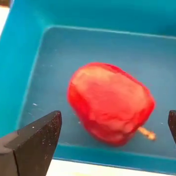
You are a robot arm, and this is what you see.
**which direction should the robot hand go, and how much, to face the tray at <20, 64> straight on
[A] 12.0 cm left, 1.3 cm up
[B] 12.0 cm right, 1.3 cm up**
A

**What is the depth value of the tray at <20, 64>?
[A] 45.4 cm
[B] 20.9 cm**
B

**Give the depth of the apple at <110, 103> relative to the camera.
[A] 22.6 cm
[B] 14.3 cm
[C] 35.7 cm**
B

